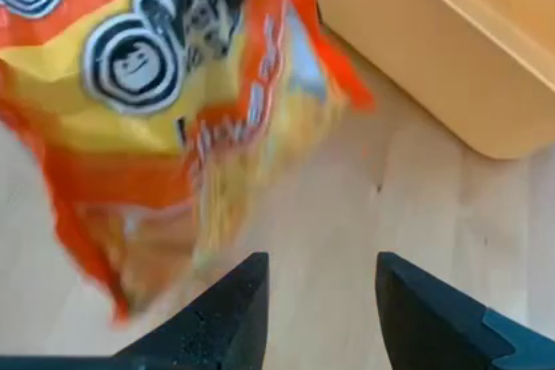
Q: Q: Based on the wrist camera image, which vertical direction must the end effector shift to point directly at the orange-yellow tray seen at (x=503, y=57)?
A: Up.
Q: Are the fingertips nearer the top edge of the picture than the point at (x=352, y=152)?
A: No.
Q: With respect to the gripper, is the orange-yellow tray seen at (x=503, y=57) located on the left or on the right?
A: Right.
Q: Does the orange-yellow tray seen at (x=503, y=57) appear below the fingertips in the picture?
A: No.
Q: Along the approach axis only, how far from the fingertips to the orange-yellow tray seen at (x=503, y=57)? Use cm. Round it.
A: 12 cm.
